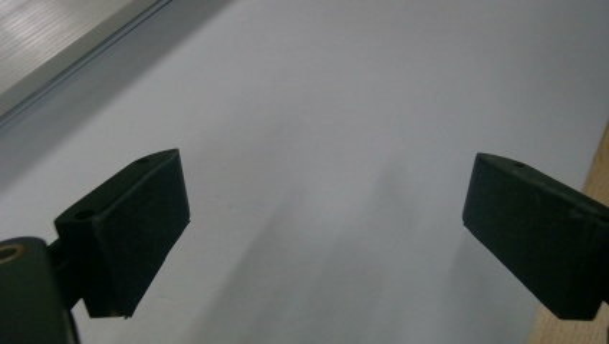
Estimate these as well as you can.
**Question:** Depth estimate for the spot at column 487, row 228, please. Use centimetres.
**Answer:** 8.3

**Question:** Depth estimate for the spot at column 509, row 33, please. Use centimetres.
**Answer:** 18.9

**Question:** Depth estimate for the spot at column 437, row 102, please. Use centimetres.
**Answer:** 16.6

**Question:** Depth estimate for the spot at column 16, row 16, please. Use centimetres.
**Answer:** 20.4

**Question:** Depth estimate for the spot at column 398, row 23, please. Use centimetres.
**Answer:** 19.9

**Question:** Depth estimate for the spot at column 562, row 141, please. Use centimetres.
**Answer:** 15.0

